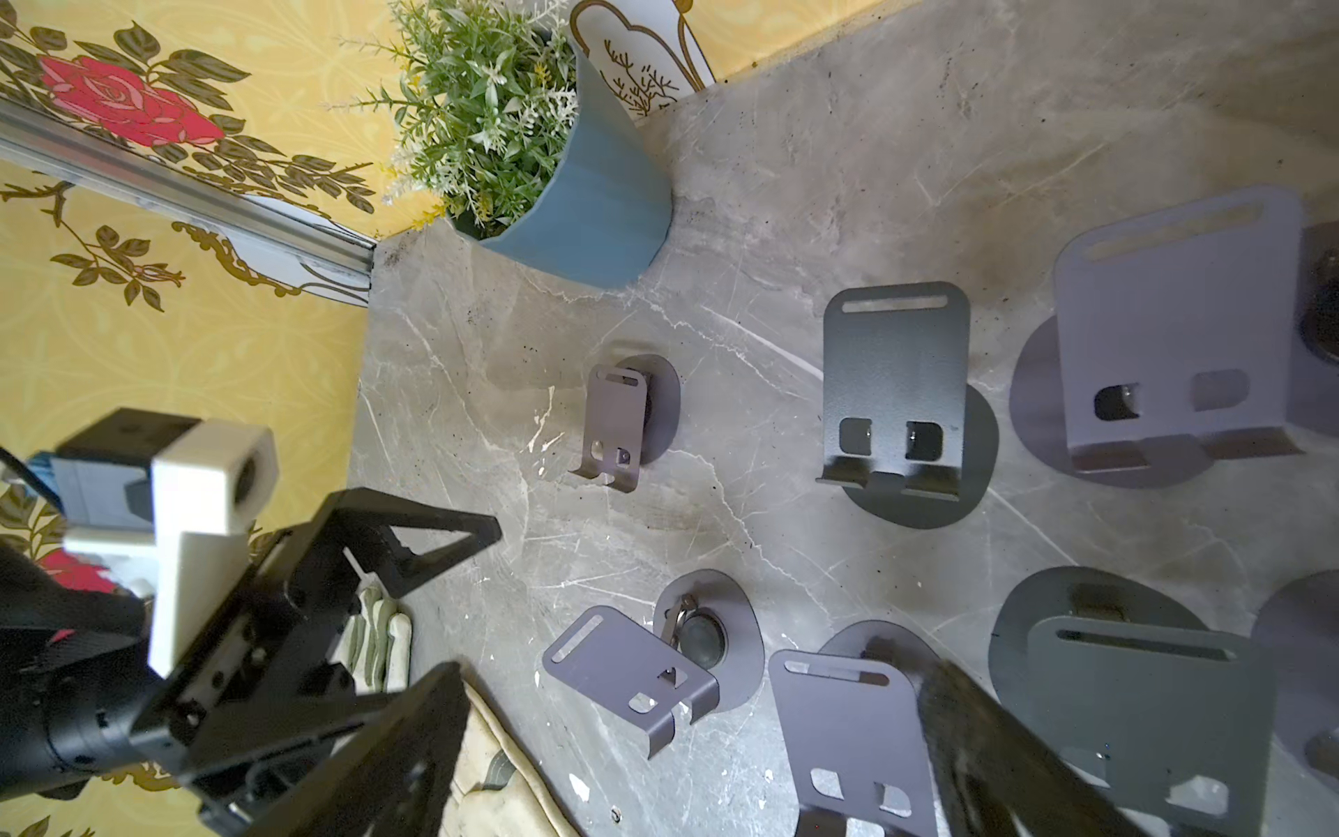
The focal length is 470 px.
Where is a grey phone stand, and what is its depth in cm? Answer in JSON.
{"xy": [657, 664], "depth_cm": 24.8}
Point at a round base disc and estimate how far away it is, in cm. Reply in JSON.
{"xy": [918, 513], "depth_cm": 26.4}
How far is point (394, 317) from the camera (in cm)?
60.5
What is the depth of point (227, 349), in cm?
57.8
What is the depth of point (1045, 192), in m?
0.25
